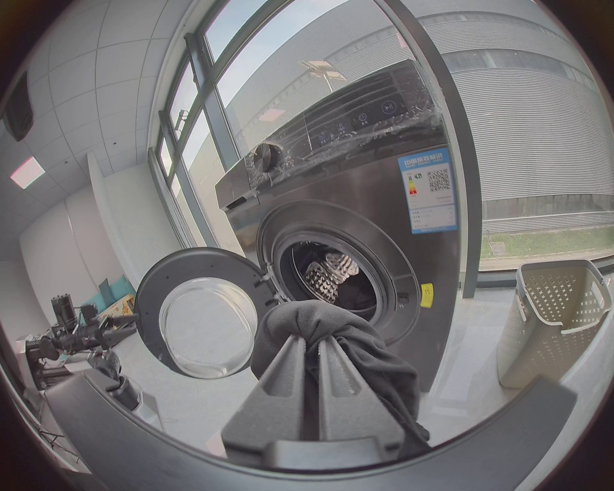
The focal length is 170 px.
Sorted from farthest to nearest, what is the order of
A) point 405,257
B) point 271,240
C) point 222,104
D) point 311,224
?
point 222,104 → point 271,240 → point 311,224 → point 405,257

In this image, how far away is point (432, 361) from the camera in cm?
30.1

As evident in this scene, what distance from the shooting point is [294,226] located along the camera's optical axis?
0.371 meters

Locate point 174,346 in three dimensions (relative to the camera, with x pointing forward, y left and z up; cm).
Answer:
(33.6, 36.7, -28.0)

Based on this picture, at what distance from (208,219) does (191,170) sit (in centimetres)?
78.0

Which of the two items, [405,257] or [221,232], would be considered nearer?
[405,257]

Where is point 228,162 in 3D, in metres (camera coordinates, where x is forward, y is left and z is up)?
(1.249, 0.669, 0.710)

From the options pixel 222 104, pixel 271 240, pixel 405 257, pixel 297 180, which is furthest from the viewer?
pixel 222 104

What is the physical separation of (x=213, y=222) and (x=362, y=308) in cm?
234.2

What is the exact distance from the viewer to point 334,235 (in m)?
0.321

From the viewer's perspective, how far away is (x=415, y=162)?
0.179 m

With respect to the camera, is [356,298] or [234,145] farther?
[234,145]

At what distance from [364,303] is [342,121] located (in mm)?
492

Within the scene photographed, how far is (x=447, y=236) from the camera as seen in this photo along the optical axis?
19.4 cm

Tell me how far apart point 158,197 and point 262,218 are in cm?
388.5

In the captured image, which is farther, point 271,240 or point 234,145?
point 234,145

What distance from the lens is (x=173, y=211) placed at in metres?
2.829

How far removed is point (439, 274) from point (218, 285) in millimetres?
516

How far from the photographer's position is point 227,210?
19.61 inches

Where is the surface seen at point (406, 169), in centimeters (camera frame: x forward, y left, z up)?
(18.9, -13.2, 10.1)

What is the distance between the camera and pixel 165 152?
2.136 m

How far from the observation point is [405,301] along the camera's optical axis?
0.290m

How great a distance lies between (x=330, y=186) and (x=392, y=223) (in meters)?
0.116
